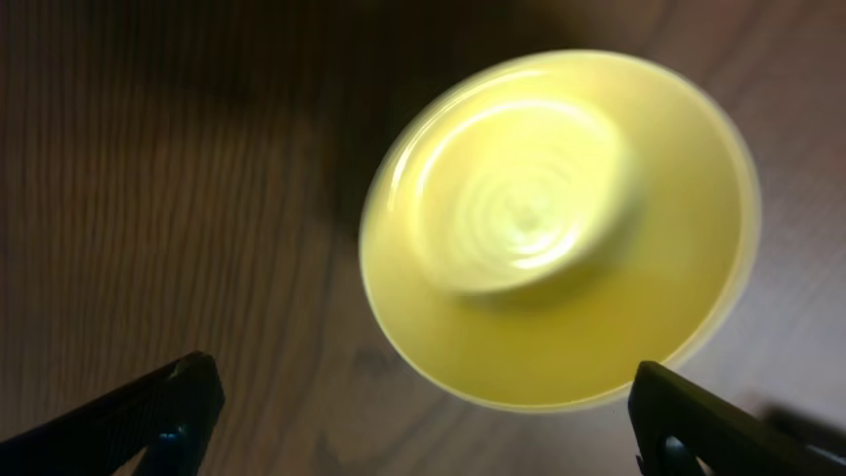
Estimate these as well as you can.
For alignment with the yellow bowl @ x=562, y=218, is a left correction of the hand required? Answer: No.
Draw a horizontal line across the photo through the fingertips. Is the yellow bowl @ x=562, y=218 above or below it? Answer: In the photo, the yellow bowl @ x=562, y=218 is above the fingertips.
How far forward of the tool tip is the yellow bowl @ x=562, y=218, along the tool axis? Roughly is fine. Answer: The yellow bowl @ x=562, y=218 is 3 in ahead.
